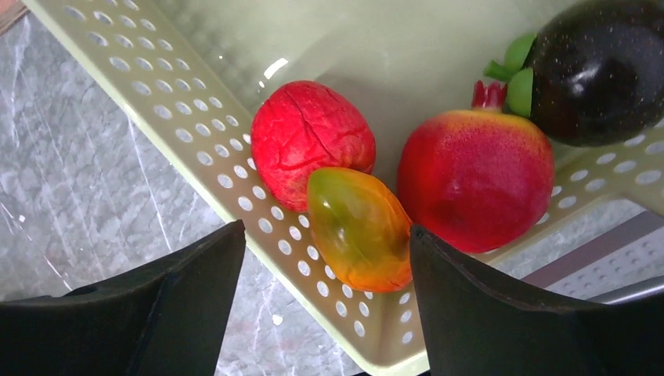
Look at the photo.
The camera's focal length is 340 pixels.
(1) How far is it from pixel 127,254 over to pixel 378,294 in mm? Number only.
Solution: 219
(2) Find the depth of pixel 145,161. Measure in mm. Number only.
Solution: 256
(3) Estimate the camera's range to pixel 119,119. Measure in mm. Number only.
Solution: 249
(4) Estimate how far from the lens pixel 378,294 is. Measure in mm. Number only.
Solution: 209
